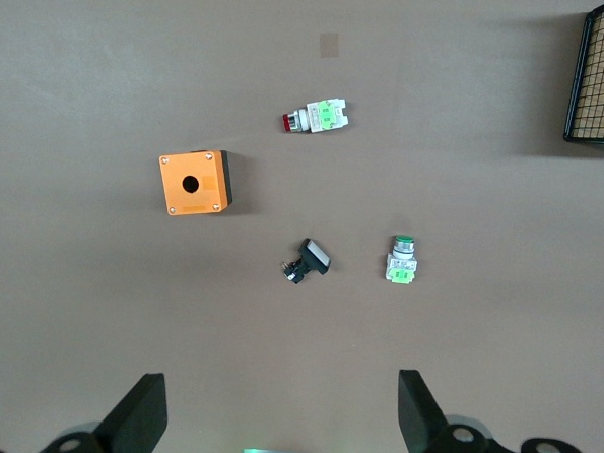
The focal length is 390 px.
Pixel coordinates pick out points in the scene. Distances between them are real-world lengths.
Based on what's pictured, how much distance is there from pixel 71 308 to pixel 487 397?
677 millimetres

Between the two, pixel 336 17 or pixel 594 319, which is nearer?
pixel 336 17

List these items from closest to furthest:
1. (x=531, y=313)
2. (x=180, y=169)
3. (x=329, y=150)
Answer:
(x=180, y=169)
(x=329, y=150)
(x=531, y=313)

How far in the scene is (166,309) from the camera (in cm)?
61.3

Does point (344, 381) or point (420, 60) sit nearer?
point (420, 60)

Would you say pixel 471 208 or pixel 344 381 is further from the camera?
pixel 344 381

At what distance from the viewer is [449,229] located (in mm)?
557

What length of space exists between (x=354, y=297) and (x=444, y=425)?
0.481 m

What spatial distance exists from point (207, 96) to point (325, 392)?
0.483 meters

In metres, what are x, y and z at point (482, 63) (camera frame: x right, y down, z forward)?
(0.234, -0.211, 0.503)

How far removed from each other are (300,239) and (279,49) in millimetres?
258

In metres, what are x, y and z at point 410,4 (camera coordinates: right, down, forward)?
(0.137, -0.280, 0.493)

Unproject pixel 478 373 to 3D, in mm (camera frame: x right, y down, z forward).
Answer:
(278, 231, 607)

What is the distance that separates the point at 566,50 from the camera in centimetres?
49.3

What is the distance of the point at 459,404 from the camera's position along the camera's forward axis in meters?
0.622

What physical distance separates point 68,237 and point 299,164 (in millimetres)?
367

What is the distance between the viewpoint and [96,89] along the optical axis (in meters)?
0.542

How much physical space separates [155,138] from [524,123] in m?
0.502

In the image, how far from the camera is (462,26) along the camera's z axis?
0.495 metres

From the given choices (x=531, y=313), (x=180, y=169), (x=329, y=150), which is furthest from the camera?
(x=531, y=313)

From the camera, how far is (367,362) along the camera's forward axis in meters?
0.614

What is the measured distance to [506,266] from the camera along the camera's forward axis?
1.851ft

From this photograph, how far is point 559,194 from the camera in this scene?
0.535 metres
